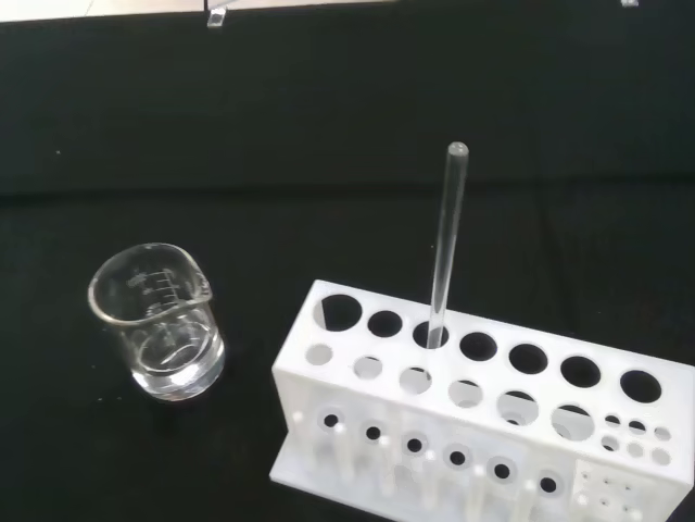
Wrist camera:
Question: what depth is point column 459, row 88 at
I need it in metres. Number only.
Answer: 0.701

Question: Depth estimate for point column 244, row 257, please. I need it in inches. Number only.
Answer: 22.1

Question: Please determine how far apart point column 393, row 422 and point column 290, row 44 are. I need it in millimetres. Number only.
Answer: 533

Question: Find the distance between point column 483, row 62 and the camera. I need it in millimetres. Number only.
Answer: 730

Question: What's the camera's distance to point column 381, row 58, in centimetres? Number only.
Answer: 74.9

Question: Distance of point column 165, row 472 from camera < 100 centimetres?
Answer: yes

